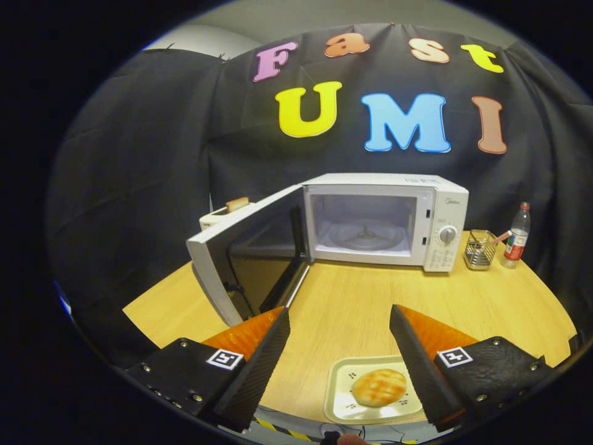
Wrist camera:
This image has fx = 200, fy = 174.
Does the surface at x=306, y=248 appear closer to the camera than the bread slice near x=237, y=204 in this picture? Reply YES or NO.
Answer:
YES
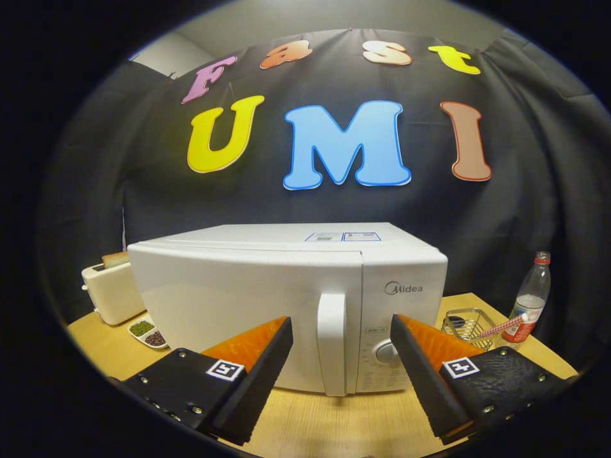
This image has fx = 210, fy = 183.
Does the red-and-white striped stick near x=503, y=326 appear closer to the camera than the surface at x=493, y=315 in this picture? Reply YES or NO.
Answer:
YES
